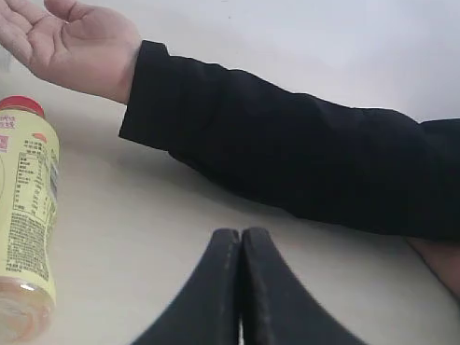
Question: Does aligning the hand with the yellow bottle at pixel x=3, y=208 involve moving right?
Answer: No

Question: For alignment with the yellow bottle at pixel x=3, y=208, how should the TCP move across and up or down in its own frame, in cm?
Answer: Left 13.4 cm; down 6.0 cm

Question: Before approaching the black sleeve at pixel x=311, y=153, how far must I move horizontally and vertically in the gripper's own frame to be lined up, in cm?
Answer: Right 6.5 cm; down 7.6 cm

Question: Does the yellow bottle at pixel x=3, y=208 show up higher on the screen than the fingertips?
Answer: Yes

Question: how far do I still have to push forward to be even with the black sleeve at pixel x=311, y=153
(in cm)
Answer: Approx. 25.5 cm

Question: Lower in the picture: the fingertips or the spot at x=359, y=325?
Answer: The spot at x=359, y=325

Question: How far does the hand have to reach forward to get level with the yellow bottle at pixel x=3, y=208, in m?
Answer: Approx. 0.137 m

